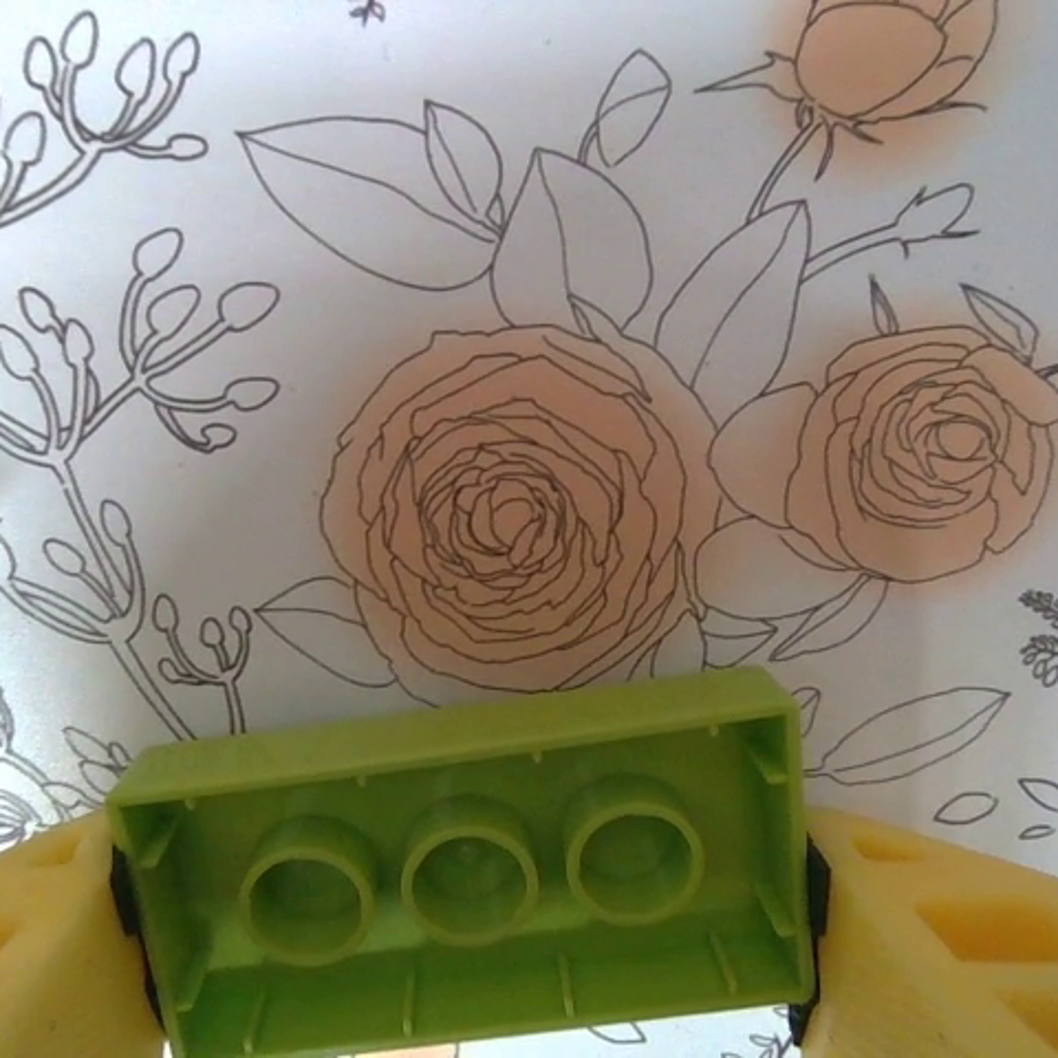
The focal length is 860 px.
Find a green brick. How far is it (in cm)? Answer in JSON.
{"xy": [571, 858], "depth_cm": 8.0}
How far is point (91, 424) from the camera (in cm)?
8.6
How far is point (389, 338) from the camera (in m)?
0.084
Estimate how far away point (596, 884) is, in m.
0.083
